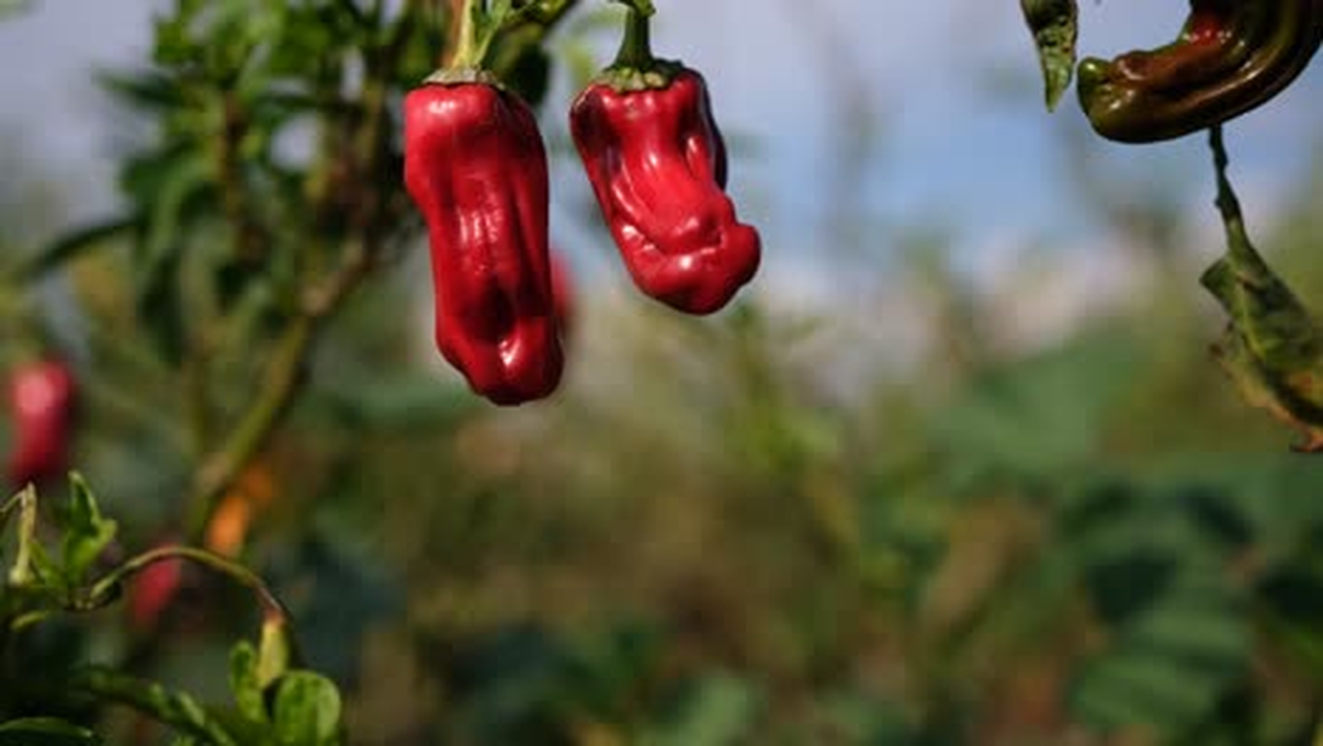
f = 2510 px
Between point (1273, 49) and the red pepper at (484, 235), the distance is 23.4 centimetres.
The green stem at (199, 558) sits 73.1 centimetres from the camera.
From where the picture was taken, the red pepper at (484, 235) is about 75.2 centimetres away.
